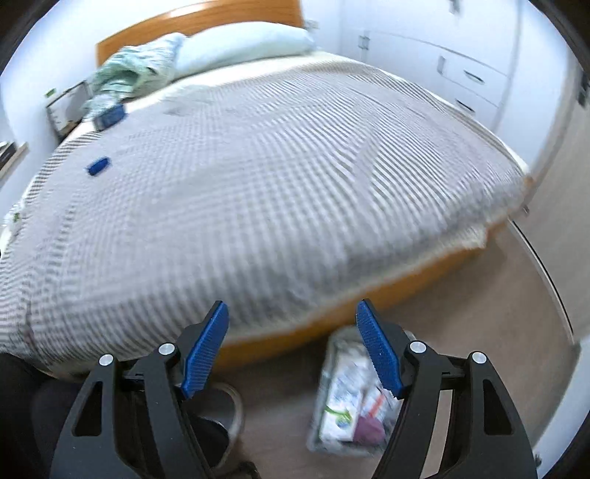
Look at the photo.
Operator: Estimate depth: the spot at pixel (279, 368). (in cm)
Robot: The camera is 54.9 centimetres from the spot at pixel (279, 368).
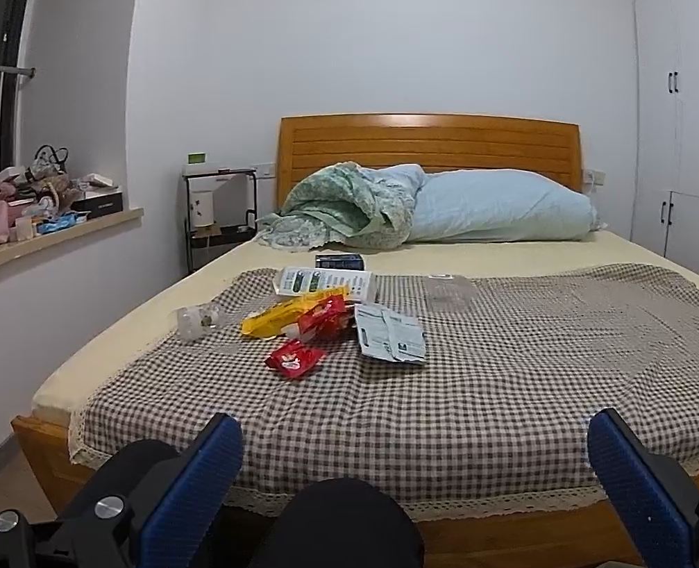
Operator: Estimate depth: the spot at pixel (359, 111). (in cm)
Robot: The camera is 226.1 centimetres from the spot at pixel (359, 111).
